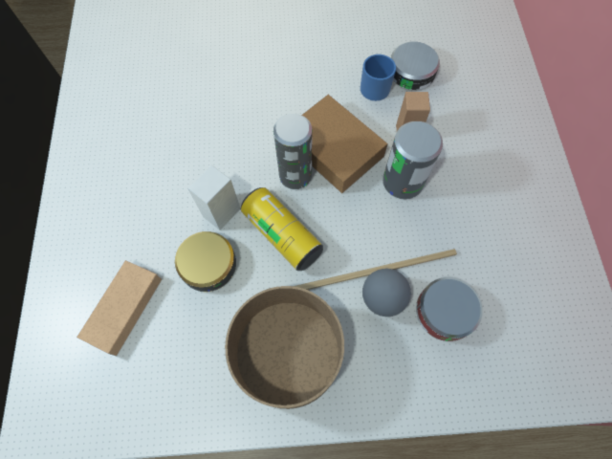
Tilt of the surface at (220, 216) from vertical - 0 degrees
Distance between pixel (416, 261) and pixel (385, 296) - 4.2 inches
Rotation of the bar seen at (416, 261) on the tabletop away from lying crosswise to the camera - 13 degrees
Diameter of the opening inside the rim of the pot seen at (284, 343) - 5.5 inches
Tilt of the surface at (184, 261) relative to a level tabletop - 0 degrees
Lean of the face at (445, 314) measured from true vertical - 90 degrees
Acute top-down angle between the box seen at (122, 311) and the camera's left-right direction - 66 degrees
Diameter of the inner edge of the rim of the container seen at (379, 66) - 1.9 inches
